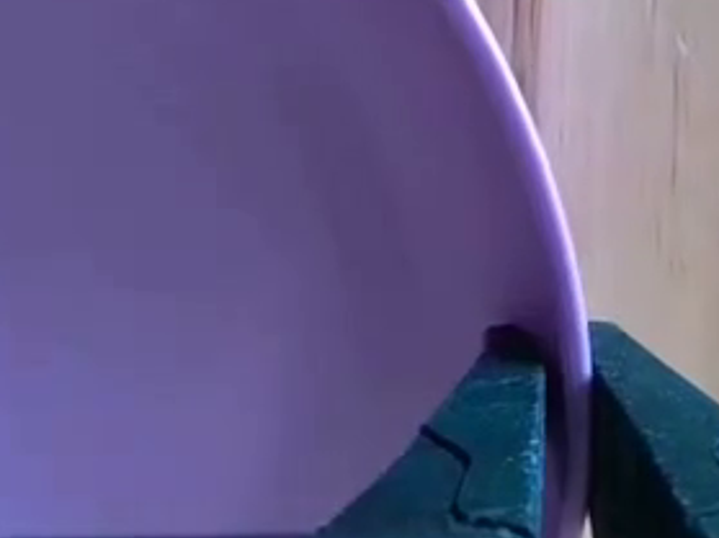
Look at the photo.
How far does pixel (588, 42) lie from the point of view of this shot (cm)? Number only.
11.7
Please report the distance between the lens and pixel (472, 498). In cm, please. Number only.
6.3
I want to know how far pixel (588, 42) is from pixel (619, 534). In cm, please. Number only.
7.1
